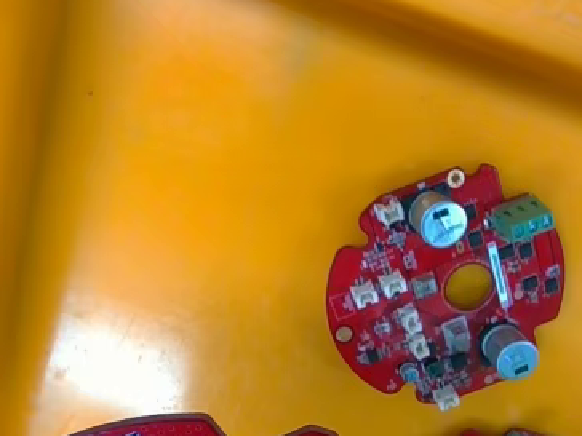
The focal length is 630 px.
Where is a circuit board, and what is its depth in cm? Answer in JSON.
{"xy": [392, 310], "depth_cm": 23.3}
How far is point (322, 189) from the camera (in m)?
0.228
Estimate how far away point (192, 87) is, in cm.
21.5
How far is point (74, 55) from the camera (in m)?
0.213
